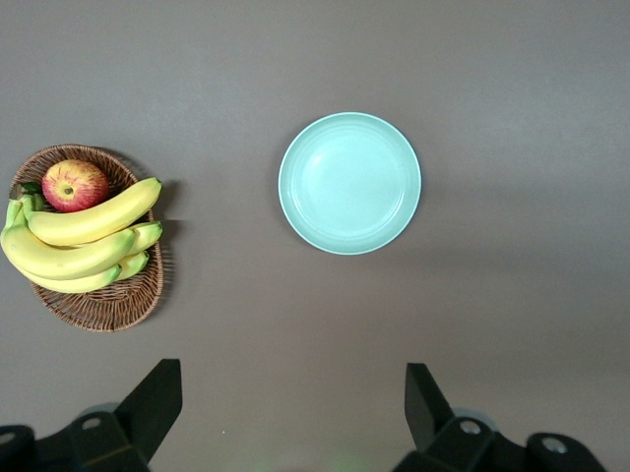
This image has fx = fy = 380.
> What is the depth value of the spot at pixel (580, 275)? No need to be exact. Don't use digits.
Fifty-eight centimetres
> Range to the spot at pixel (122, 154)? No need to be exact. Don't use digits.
Fifty-five centimetres
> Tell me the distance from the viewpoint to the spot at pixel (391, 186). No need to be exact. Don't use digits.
Fifty-five centimetres
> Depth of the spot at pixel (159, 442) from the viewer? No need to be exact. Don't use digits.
Thirteen centimetres
